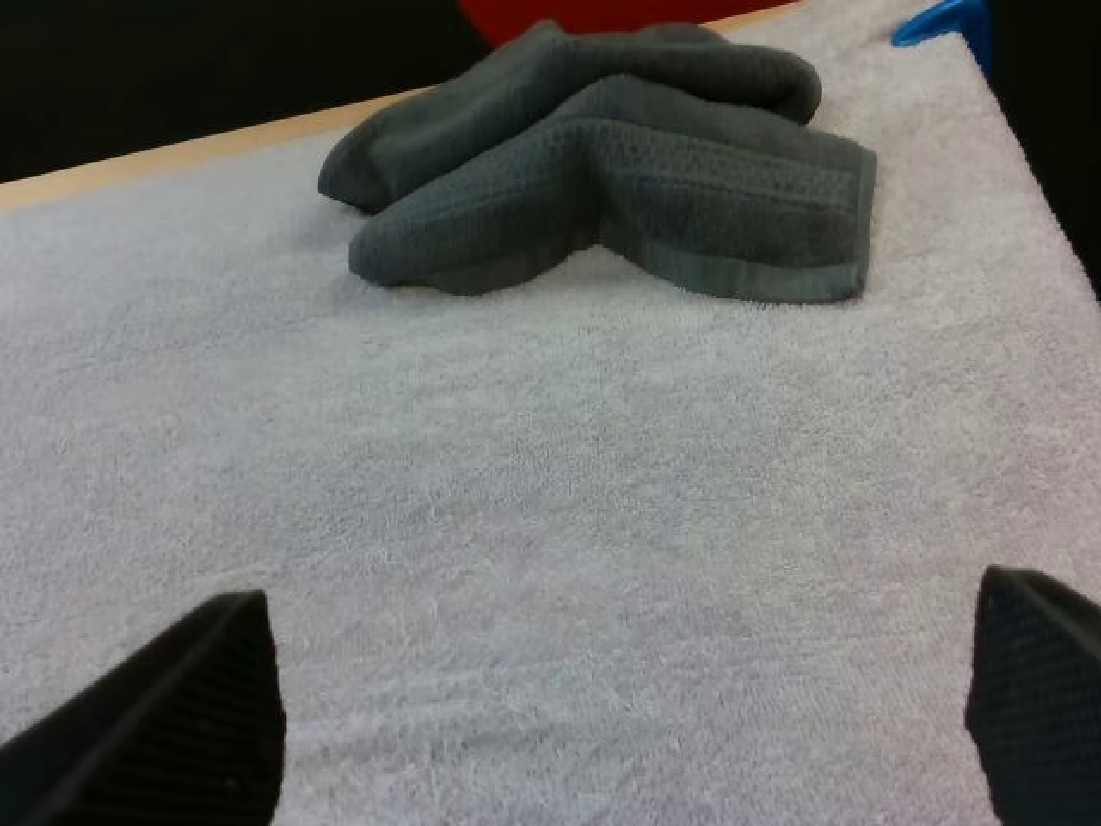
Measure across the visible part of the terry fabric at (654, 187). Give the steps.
Physical size ≈ 21.7 cm
Endpoints: (434, 182), (871, 192)
Size in pixels = √((871 − 434)² + (192 − 182)²) = 437 px
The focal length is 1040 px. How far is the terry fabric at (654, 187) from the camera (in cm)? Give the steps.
Distance = focal length × physical size / size in pixels = 1040 × 21.7 / 437 = 51.6 cm
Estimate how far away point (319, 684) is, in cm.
39.0
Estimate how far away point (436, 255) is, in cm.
54.5
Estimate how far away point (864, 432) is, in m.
0.408
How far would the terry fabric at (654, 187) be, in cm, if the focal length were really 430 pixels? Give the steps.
Distance = focal length × physical size / size in pixels = 430 × 21.7 / 437 = 21.4 cm
